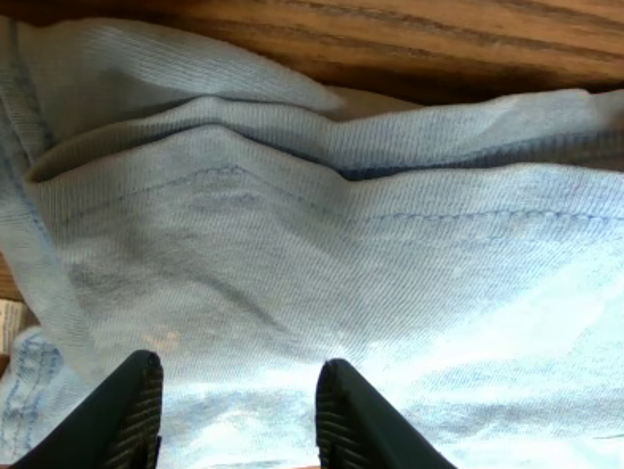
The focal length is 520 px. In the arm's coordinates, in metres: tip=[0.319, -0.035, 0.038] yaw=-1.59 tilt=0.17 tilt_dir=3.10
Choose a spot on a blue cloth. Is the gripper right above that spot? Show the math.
Blue cloth: pixel (258, 223)
Where the gripper would land: (240, 249)
Offset right in the image ≈ 0.004 m
Offset up in the image ≈ 0.008 m
Image right, in the arm's axes = (cos(yaw), sin(yaw)) = (cos(-1.59), sin(-1.59)) = (-0.019, -1.000)
Image up, in the arm's axes = (-sin(yaw), cos(yaw)) = (1.000, -0.019)
Move = offset right × image right + offset up × image up = 0.004 × (-0.019, -1.000) + 0.008 × (1.000, -0.019) = (0.008, -0.004) m
Target = tip + move = (0.319, -0.035) + (0.008, -0.004) = (0.327, -0.039) m
Distance to move = √(0.008² + (-0.004)²) = 0.009 m
Lined up (within 0.02 m)? 0.009 < 0.02, so yes
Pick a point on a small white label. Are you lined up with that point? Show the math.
Small white label: pixel (3, 312)
Where the gripper would land: (240, 249)
Offset right in the image ≈ -0.071 m
Offset up in the image ≈ -0.036 m
Image right, in the arm's axes = (cos(yaw), sin(yaw)) = (cos(-1.59), sin(-1.59)) = (-0.019, -1.000)
Image up, in the arm's axes = (-sin(yaw), cos(yaw)) = (1.000, -0.019)
Move = offset right × image right + offset up × image up = -0.071 × (-0.019, -1.000) + (-0.036) × (1.000, -0.019) = (-0.035, 0.072) m
Target = tip + move = (0.319, -0.035) + (-0.035, 0.072) = (0.284, 0.037) m
Distance to move = √((-0.035)² + 0.072²) = 0.080 m
Lined up (within 0.02 m)? 0.080 ≥ 0.02, so no
